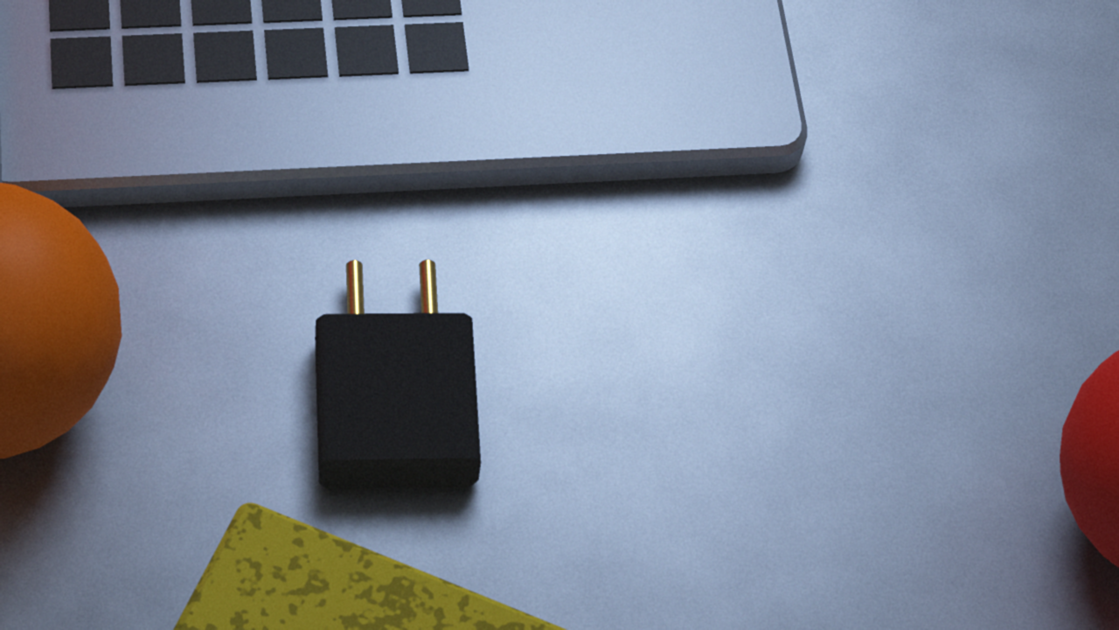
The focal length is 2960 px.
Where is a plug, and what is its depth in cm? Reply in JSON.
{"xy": [396, 394], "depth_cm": 74.2}
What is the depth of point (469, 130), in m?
0.789
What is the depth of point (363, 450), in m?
0.732
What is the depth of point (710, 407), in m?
0.764
